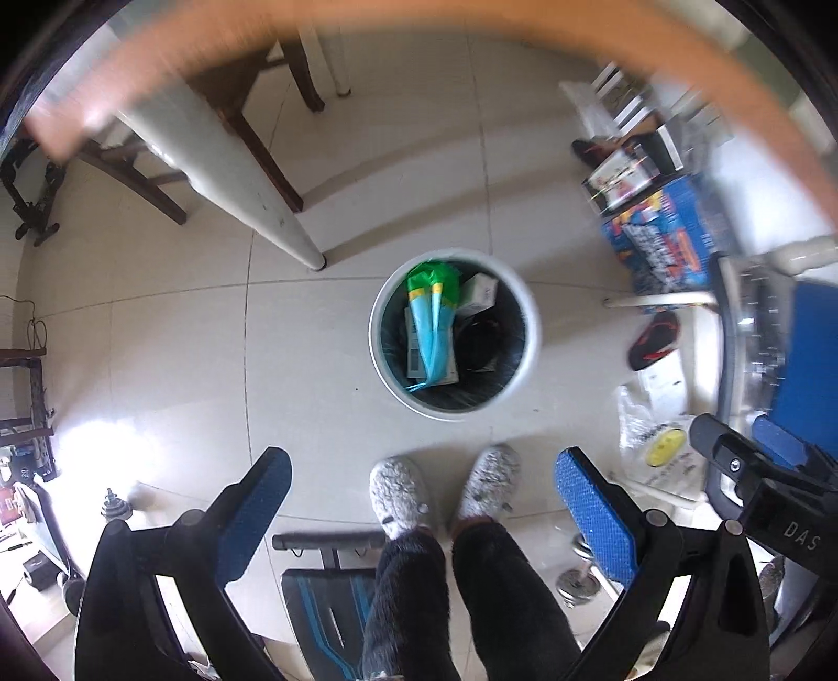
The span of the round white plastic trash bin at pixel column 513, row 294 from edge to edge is 9.9 inches.
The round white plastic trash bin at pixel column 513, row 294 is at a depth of 18.3 inches.
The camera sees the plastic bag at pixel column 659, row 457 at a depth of 25.2 inches.
